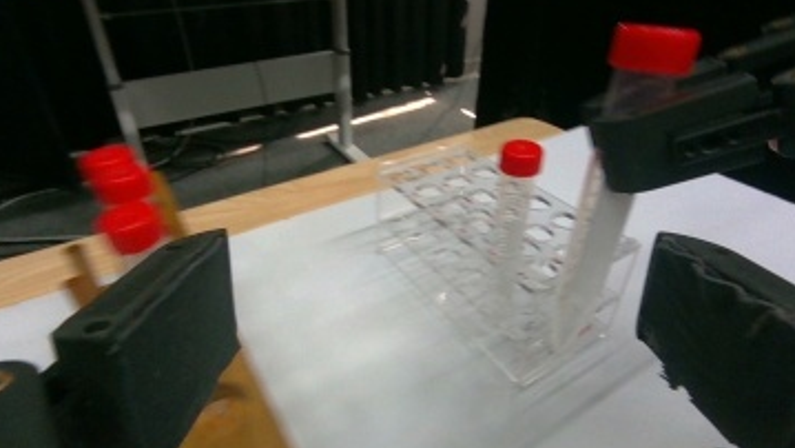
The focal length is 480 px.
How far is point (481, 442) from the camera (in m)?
0.244
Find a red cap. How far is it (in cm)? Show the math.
Position in the image: (654, 49)
Endpoints: (652, 71), (657, 27)
Size in the image = √((657 - 652)² + (71 - 27)²) = 44 px
Real size ≈ 1.1 cm
Distance from the camera = focal length × real size / size in the image = 480 × 1.1 / 44 = 12.0 cm
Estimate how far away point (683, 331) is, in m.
0.080
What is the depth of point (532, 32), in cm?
137.3
